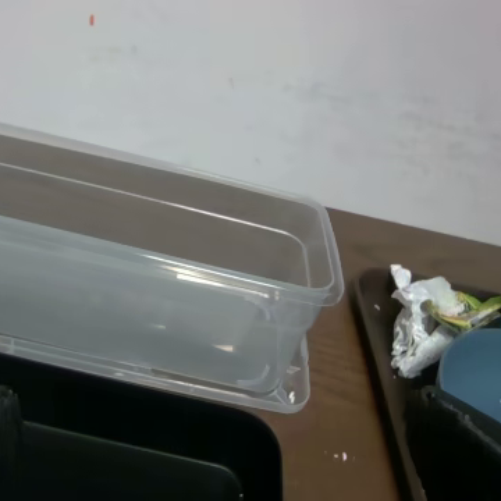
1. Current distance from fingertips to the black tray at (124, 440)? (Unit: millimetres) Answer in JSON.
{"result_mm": 187}
